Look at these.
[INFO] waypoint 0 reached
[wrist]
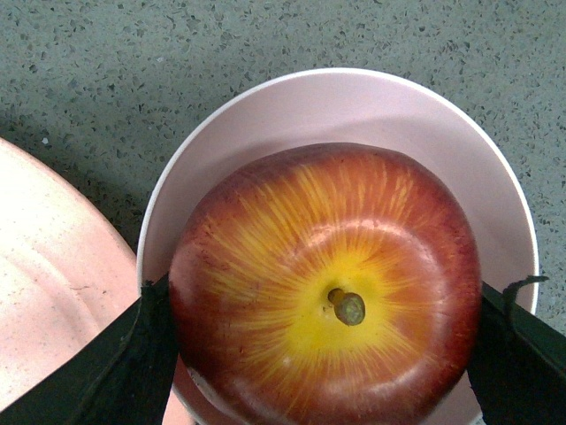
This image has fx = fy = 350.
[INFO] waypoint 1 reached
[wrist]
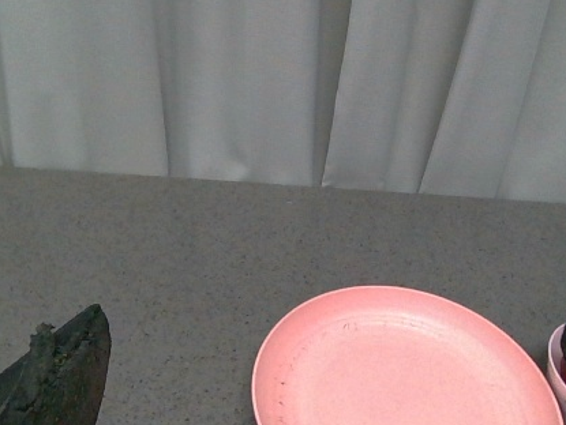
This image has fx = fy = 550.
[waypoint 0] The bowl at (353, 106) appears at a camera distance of 4.4 in.
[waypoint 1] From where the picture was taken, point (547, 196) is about 28.0 in away.
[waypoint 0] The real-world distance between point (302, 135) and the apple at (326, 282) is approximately 2.5 in.
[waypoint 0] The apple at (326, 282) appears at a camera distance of 2.8 in.
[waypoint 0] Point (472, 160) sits 4.4 in from the camera.
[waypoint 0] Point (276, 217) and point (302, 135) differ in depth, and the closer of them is point (276, 217).
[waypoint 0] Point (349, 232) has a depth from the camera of 2.8 in.
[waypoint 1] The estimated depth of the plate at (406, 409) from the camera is 16.3 in.
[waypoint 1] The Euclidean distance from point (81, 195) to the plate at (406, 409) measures 18.1 in.
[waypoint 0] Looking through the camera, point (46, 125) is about 5.2 in away.
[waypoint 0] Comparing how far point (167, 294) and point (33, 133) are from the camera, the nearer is point (167, 294).
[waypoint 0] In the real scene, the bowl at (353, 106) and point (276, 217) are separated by 2.4 in, point to point.
